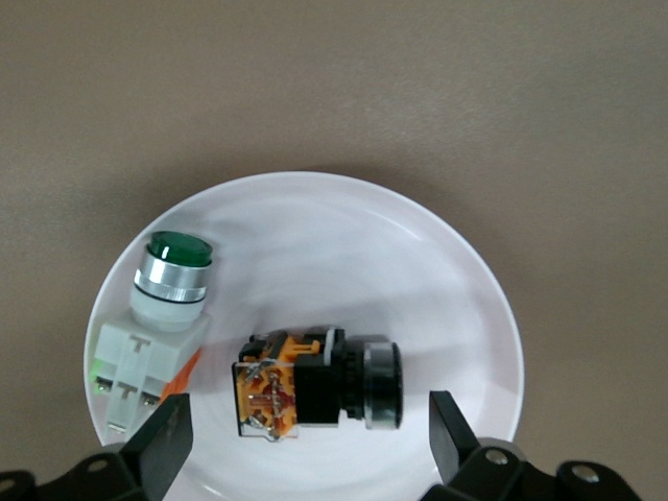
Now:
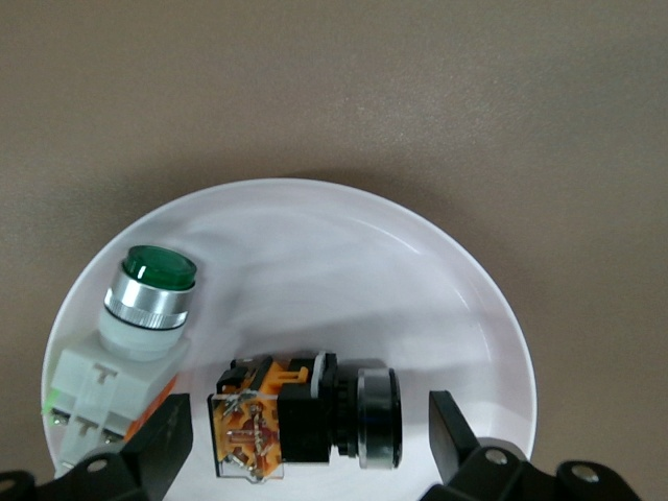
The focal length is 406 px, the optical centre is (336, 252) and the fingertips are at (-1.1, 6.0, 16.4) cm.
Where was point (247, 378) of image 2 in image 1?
[265, 350]
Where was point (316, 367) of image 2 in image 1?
[328, 340]
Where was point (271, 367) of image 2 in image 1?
[287, 341]
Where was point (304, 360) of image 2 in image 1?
[315, 335]
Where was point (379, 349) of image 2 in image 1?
[383, 326]
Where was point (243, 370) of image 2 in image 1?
[261, 343]
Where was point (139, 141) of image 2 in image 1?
[168, 138]
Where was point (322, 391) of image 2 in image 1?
[333, 360]
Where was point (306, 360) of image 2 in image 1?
[317, 335]
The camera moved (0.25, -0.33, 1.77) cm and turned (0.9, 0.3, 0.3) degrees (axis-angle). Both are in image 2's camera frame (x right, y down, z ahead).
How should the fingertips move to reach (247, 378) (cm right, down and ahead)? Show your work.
Same point in image 1: (265, 350)
Lens distortion: small
With the camera's turn undone = (265, 350) rotated by (-0.9, -0.3, -0.3) degrees = (263, 357)
Shift in y = 357 − 378 = -21 px
Pixels from centre = 357 − 252 = 105 px
Depth = (focal length × move down − pixels from centre × move ahead) / shift = (406 × (-0.33) − 105 × 1.77) / (-21) = (-133.98 − 185.85) / (-21) = -319.83 / (-21) = 15.2 cm
Right of the camera = (x − centre x) × depth / focal length = (247 − 336) × 15.2 / 406 = -3.3 cm
Down from the camera = (y − centre y) × depth / focal length = (378 − 252) × 15.2 / 406 = 4.7 cm
From the fingertips = (right, down, depth) − fingertips = (-3.3, 4.7, 15.2) − (-1.1, 6.0, 16.4) = (-2.2, -1.3, -1.2) cm
Between the fingers? maybe
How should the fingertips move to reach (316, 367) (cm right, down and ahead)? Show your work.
Same point in image 1: (328, 340)
Lens distortion: small
With the camera's turn undone = (328, 340) rotated by (-0.9, -0.3, -0.3) degrees = (326, 347)
Shift in y = 347 − 367 = -20 px
Pixels from centre = 347 − 252 = 95 px
Depth = (focal length × move down − pixels from centre × move ahead) / shift = (406 × (-0.33) − 95 × 1.77) / (-20) = (-133.98 − 168.15) / (-20) = -302.13 / (-20) = 15.1 cm
Right of the camera = (x − centre x) × depth / focal length = (316 − 336) × 15.1 / 406 = -0.7 cm
Down from the camera = (y − centre y) × depth / focal length = (367 − 252) × 15.1 / 406 = 4.3 cm
From the fingertips = (right, down, depth) − fingertips = (-0.7, 4.3, 15.1) − (-1.1, 6.0, 16.4) = (0.4, -1.7, -1.3) cm
Between the fingers? maybe
